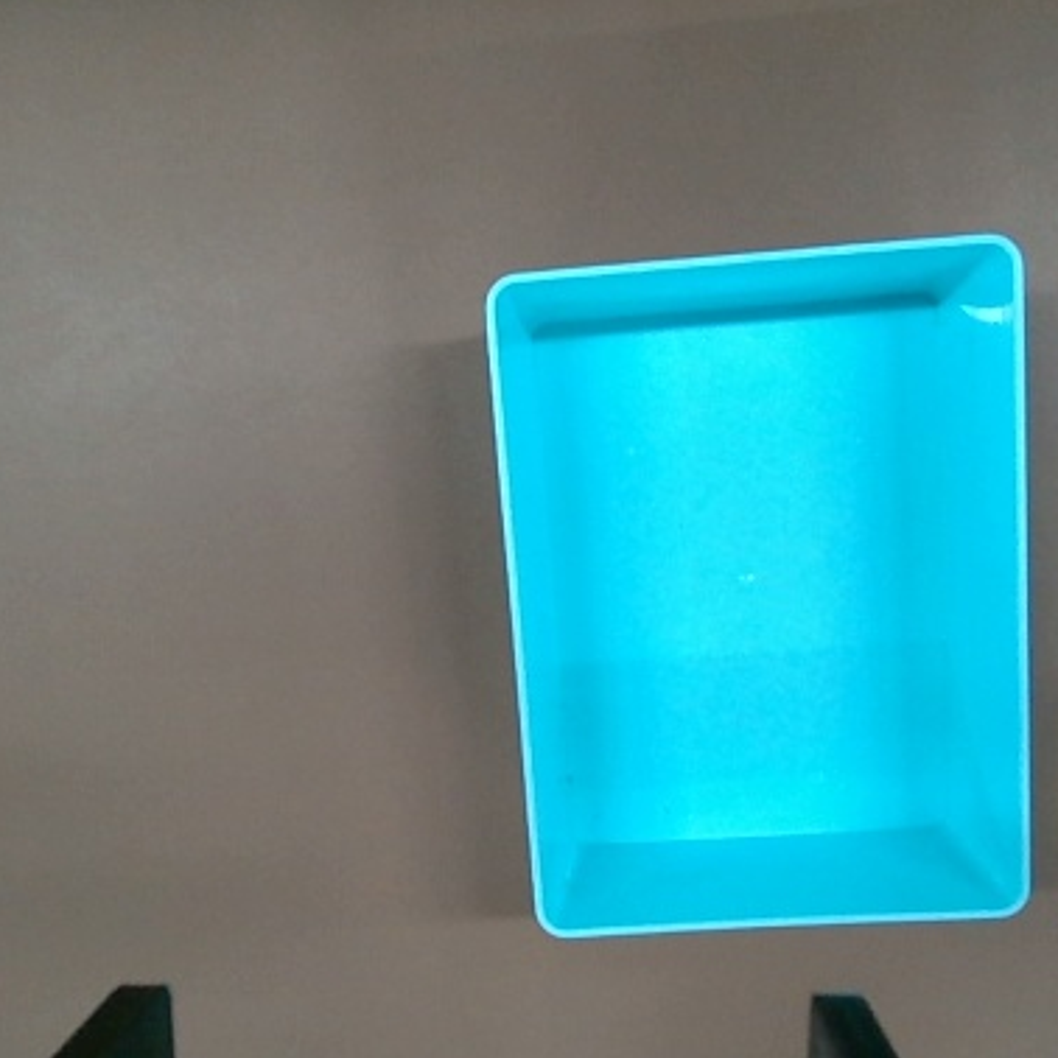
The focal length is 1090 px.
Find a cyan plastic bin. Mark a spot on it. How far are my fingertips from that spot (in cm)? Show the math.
Where the fingertips would meet: pixel (500, 1011), depth ≈ 16.4 cm
Cyan plastic bin: pixel (762, 452), depth ≈ 60.7 cm
Ahead = object depth − fingertip depth = 60.7 − 16.4 = 44.3 cm
Right of the fingertips ≈ 11.8 cm
Down from the fingertips ≈ -15.2 cm
Total distance = √(ahead² + right² + down²) = √(44.3² + 11.8² + (-15.2)²) = 48.3 cm
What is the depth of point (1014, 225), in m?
0.581
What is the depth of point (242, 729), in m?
0.649
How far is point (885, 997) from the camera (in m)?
0.650
